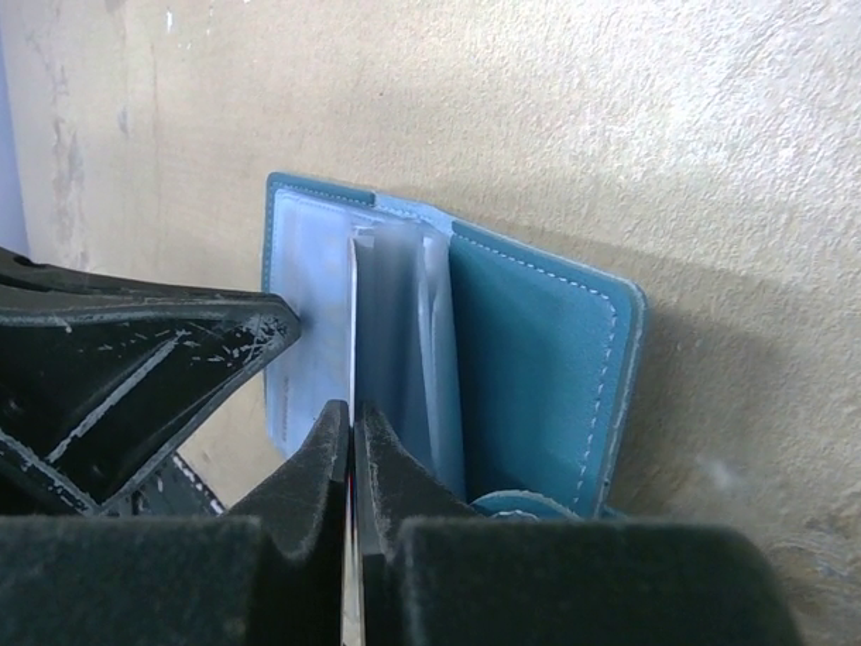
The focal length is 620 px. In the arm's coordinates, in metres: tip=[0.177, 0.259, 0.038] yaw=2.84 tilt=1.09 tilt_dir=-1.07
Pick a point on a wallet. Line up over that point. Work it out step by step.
Wallet: at (469, 332)
Where the gripper would land: (443, 389)
Error right in the picture ≈ 0.013 m
Error up in the picture ≈ 0.019 m
Picture right, in the arm's axes = (cos(yaw), sin(yaw)) = (cos(2.84), sin(2.84)) = (-0.955, 0.297)
Picture up, in the arm's axes = (-sin(yaw), cos(yaw)) = (-0.297, -0.955)
Move = error right · picture right + error up · picture up = 0.013 · (-0.955, 0.297) + 0.019 · (-0.297, -0.955) = (-0.018, -0.014) m
New position = tip + move = (0.177, 0.259) + (-0.018, -0.014) = (0.159, 0.245) m
Distance to move = √((-0.018)² + (-0.014)²) = 0.023 m
Lined up before moving (within 0.02 m)? 0.023 ≥ 0.02, so no
